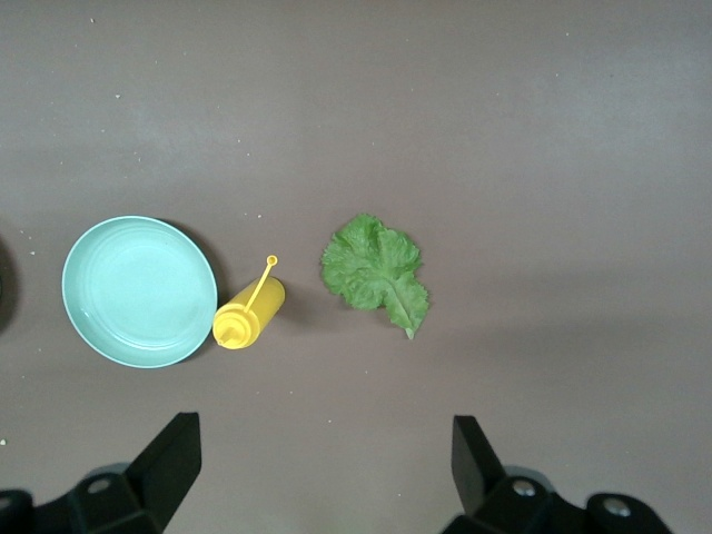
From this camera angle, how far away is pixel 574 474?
1.970 feet

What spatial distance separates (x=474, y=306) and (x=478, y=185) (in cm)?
15.5

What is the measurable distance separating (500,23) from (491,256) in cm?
27.5

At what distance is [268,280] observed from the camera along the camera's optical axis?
1.716 feet

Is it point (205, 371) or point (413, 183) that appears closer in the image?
point (413, 183)

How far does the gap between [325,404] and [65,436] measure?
0.378 m

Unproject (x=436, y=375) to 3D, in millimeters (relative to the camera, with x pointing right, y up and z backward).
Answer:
(105, -143, -579)

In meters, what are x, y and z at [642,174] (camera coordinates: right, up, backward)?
(0.349, 0.117, -0.525)

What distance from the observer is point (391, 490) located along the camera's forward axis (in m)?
0.613

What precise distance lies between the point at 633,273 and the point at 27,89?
0.792m

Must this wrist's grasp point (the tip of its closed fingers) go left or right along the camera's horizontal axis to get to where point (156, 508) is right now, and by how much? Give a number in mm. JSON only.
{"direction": "left", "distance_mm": 45}

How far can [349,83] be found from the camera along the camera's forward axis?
0.514 m

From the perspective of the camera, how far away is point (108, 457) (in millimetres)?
614

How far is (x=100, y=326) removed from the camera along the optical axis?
1.857 feet

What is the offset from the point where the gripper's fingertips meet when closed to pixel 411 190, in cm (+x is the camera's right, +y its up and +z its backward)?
(7.6, 15.7, -37.1)

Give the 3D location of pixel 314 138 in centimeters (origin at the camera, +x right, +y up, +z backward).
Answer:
(-5.4, 15.9, -52.6)

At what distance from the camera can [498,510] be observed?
9.6cm

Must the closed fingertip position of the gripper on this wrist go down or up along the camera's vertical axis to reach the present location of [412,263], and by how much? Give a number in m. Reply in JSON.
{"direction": "up", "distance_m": 0.067}

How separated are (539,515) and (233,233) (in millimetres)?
508

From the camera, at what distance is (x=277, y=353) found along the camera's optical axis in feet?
1.900

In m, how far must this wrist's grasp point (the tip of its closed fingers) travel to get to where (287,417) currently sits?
0.465

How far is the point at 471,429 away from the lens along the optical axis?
0.134 m

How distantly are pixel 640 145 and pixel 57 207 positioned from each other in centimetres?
73.5

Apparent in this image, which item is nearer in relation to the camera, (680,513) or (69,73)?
(69,73)
